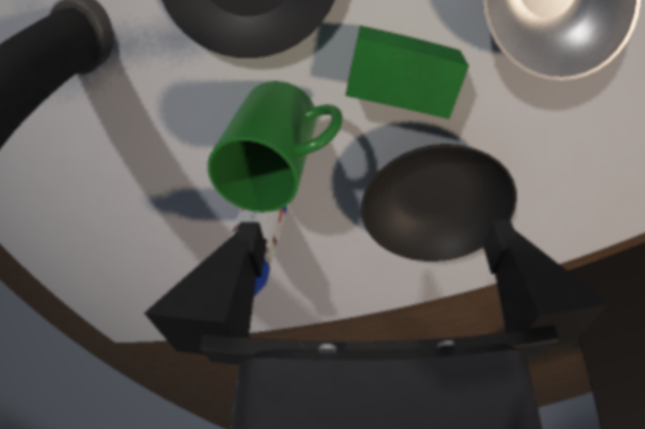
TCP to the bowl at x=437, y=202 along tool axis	212 mm
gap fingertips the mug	175 mm
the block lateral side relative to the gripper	Right
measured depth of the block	299 mm
